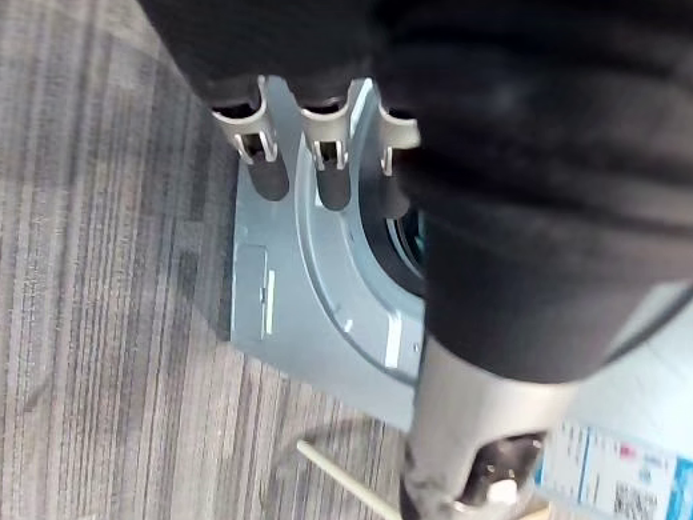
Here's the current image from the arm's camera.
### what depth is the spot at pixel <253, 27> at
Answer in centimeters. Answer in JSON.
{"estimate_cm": 6.7}

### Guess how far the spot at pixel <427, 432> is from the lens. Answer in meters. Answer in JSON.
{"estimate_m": 0.074}

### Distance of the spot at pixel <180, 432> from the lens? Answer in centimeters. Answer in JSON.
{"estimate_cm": 63.9}

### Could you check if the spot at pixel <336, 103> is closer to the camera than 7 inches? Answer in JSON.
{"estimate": true}

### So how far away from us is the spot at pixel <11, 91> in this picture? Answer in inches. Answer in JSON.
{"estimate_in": 19.6}

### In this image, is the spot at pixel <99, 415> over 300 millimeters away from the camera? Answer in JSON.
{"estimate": true}

